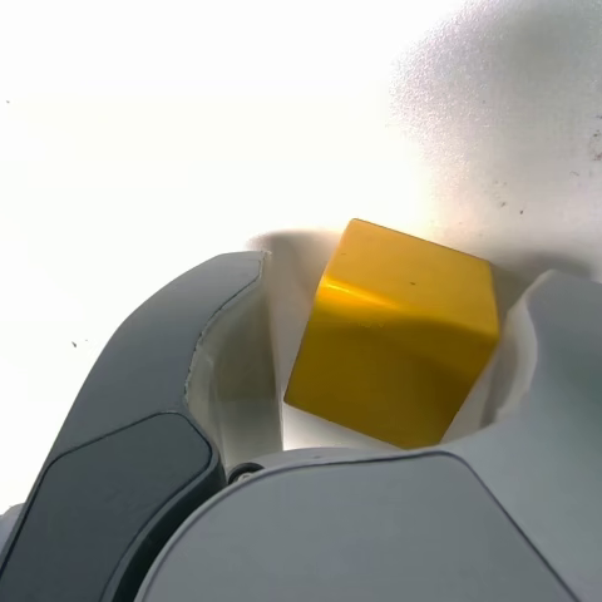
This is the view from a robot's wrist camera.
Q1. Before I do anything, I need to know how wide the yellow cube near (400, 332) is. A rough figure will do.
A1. Approximately 4 centimeters.

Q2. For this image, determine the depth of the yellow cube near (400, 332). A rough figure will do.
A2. Approximately 11 centimeters.

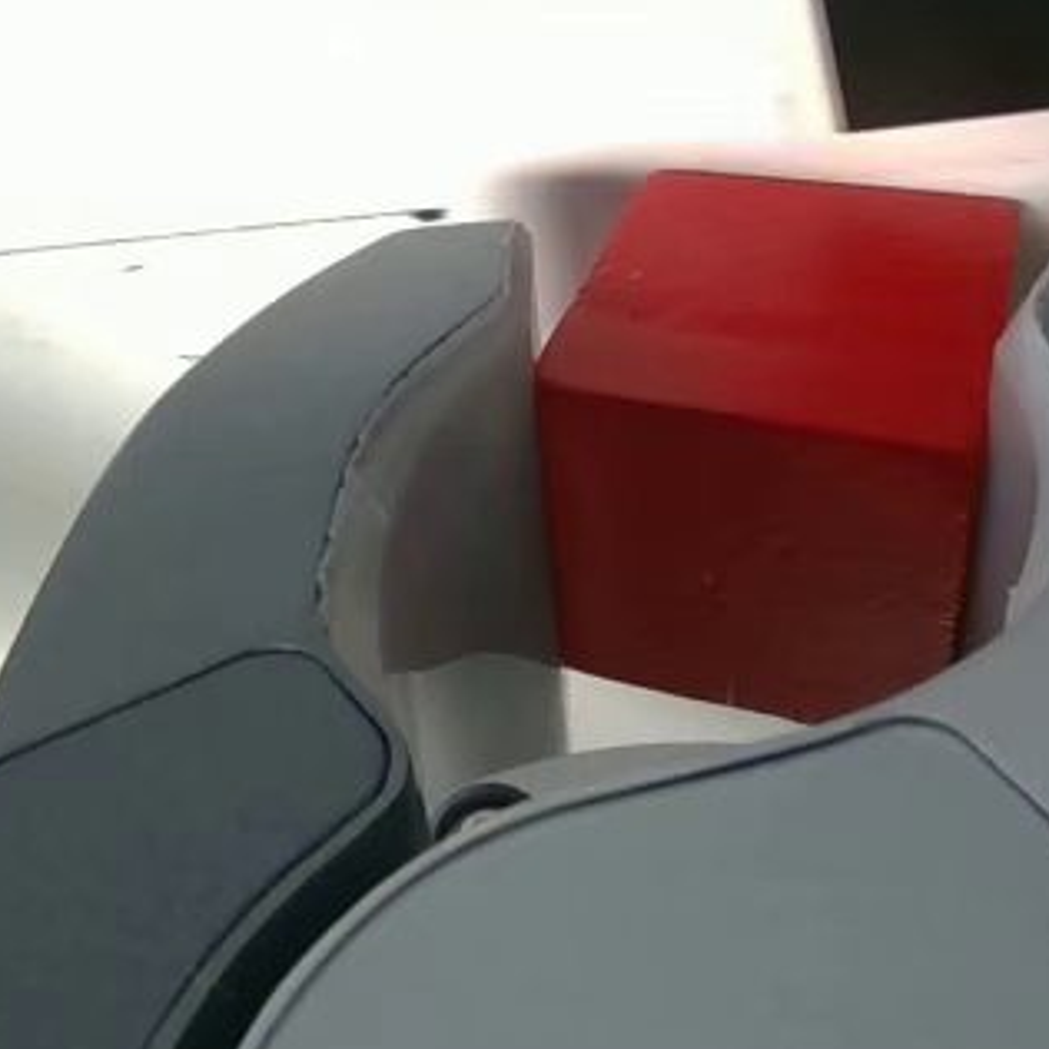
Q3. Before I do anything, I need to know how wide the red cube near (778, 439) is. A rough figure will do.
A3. Approximately 4 centimeters.

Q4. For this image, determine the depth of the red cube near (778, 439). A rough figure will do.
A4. Approximately 11 centimeters.

